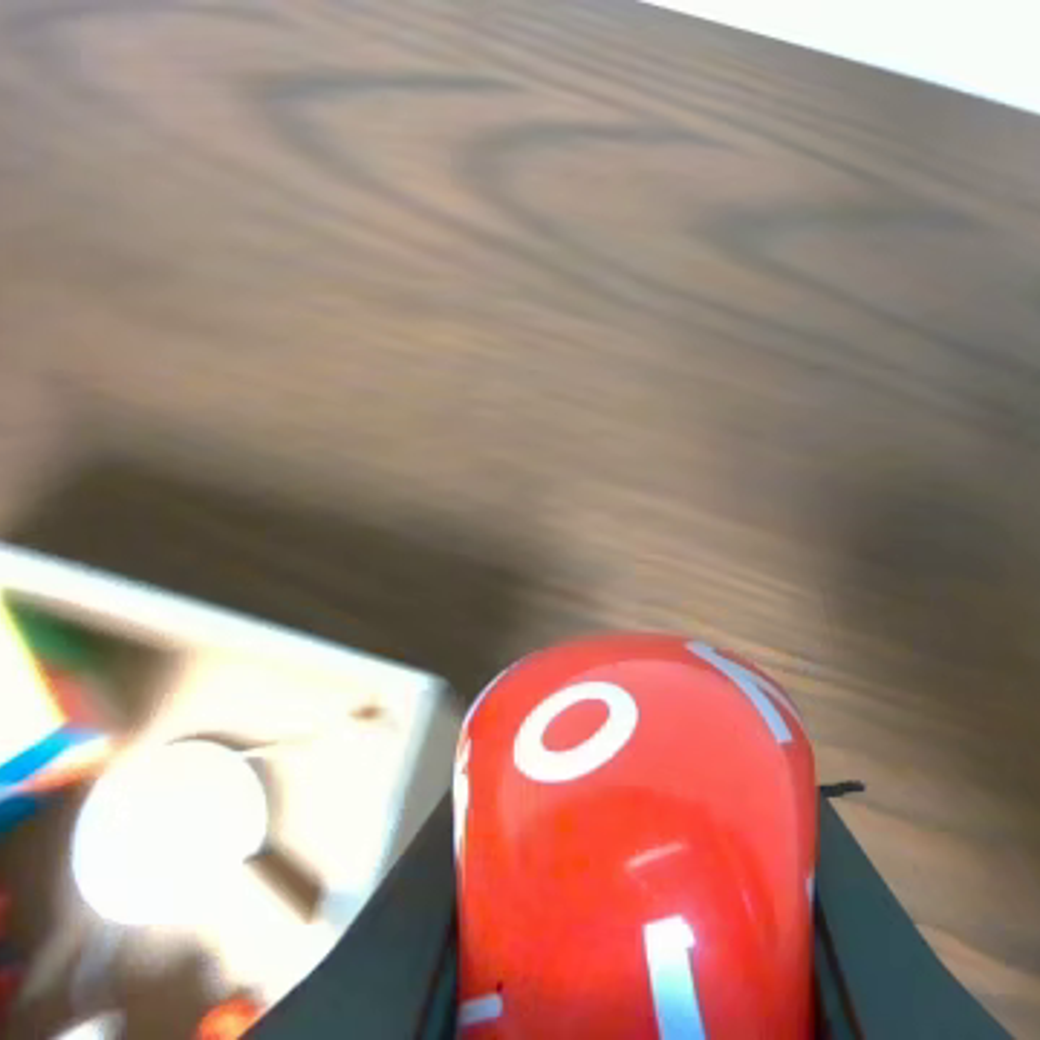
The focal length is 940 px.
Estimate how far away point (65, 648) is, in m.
0.293
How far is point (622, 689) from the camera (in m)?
0.076
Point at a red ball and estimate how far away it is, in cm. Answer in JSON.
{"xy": [631, 746], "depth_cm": 7.2}
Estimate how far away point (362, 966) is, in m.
0.061
